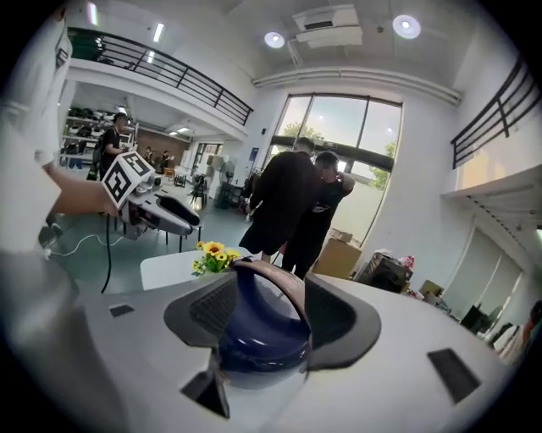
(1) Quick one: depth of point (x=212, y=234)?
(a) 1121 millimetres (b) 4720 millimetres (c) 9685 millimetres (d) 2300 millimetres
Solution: d
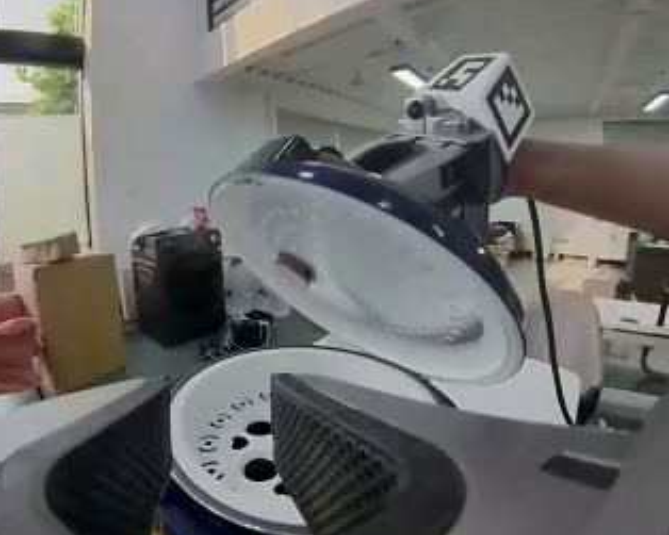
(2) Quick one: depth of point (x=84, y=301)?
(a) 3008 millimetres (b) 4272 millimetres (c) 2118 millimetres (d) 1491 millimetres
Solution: d
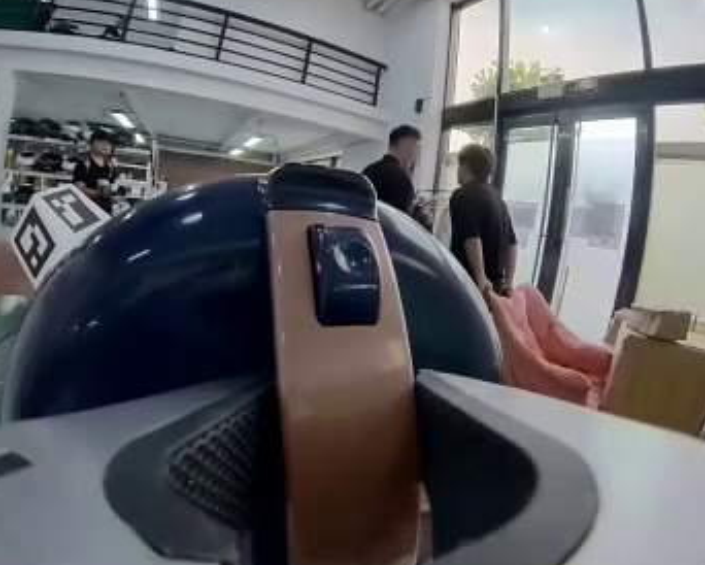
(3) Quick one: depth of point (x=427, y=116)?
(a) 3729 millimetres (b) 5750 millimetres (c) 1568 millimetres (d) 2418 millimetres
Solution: a
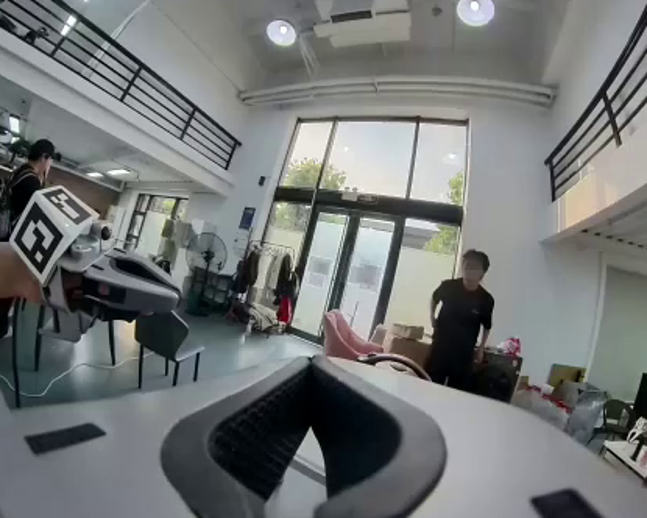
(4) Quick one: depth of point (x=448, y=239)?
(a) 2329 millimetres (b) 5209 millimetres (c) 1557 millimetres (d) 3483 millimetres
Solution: d
